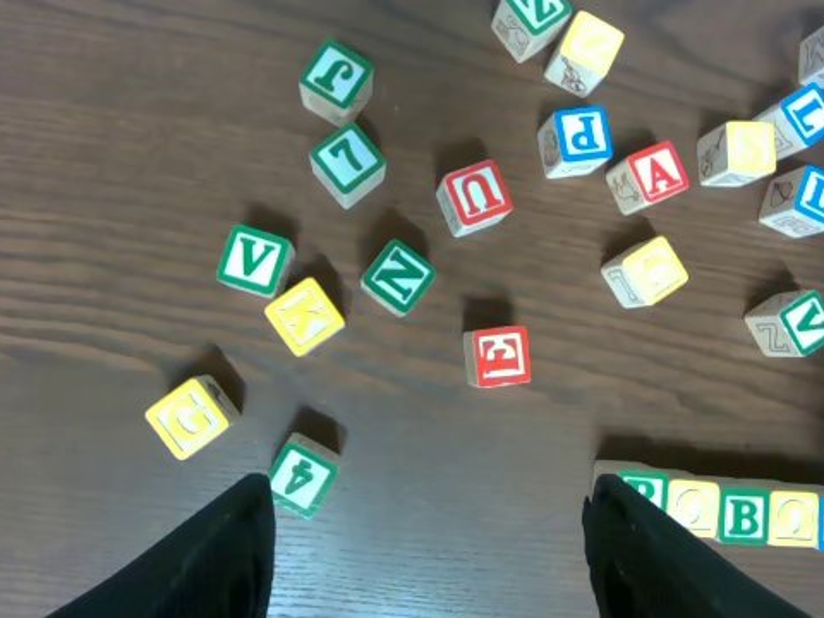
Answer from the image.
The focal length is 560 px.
<question>Does moving the yellow-faced wooden cube located at x=194, y=412 to the image centre require increasing its x-coordinate?</question>
<answer>Yes.</answer>
<question>Which of left or right would make the claim 'the yellow-faced wooden cube located at x=194, y=412 isn't on the gripper's ___' the truth, judging by the camera view?</question>
<answer>Right.</answer>
<question>If a level laser beam moves upward across the image from its bottom, which of the yellow-faced wooden cube located at x=194, y=412 or the red-lettered cube located at x=474, y=196 does it cross first?</question>
<answer>The yellow-faced wooden cube.</answer>
<question>An arrow drawn on the photo from the red-lettered cube located at x=474, y=196 to the yellow block located at x=306, y=318 points which way horizontally, right or left?</question>
<answer>Left.</answer>
<question>To measure how far the yellow block located at x=306, y=318 is from the gripper, holding the tape's zero end at the yellow block located at x=306, y=318, which way would the tape run as seen from the camera, right or left?</question>
<answer>Right.</answer>
